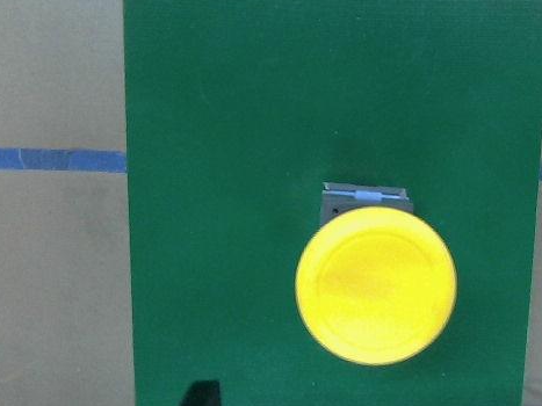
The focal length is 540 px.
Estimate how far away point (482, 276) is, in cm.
20.2
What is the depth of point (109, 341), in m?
0.274
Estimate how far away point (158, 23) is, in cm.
18.4
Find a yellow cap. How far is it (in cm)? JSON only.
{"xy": [374, 285], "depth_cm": 15.3}
